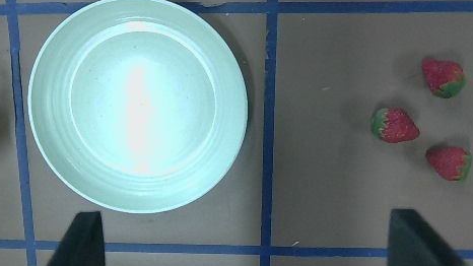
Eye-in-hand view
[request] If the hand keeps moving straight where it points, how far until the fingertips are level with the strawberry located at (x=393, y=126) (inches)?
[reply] 9.9 inches
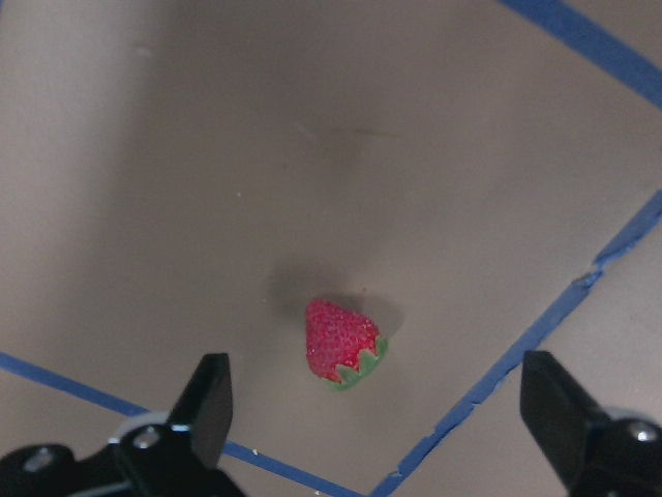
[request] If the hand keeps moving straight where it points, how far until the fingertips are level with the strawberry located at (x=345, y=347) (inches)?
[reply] 0.9 inches
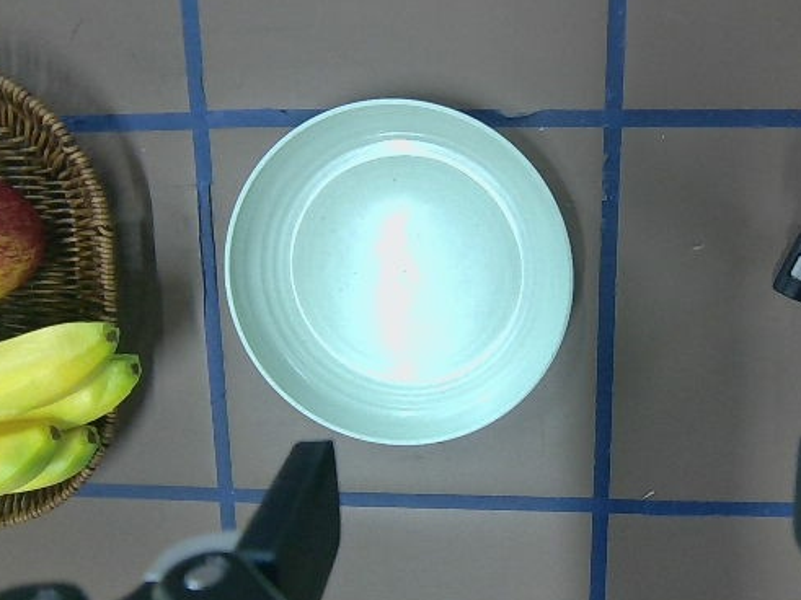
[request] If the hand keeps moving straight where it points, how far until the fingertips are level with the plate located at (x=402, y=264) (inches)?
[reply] 11.2 inches
